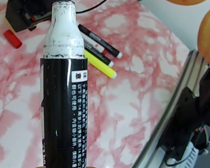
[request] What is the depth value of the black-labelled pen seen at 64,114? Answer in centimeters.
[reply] The depth is 6.2 cm.
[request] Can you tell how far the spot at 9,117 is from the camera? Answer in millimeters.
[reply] About 290 mm.
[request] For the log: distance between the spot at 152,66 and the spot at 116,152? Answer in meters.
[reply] approx 0.239 m
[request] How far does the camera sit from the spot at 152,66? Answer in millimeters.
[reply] Roughly 500 mm from the viewpoint.
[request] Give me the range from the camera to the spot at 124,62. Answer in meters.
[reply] 0.461 m.
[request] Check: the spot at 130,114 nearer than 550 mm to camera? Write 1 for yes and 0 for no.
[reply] 1
